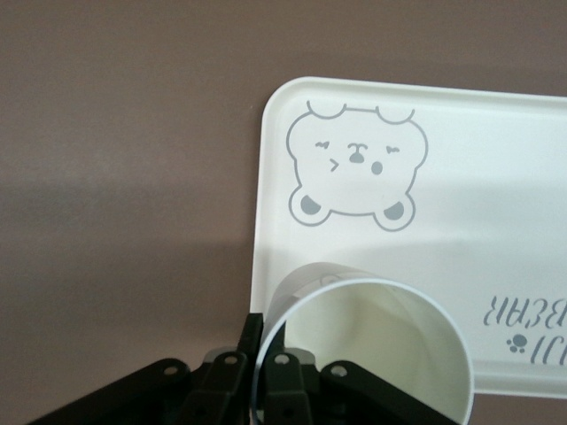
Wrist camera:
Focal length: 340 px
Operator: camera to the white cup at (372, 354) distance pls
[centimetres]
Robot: 19.9 cm
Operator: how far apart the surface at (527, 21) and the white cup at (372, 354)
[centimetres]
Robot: 25.9 cm
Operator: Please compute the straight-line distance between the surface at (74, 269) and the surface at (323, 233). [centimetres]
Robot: 18.9 cm
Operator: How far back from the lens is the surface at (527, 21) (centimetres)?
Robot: 24.8 cm
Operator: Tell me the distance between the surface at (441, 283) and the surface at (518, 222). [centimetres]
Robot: 7.4 cm
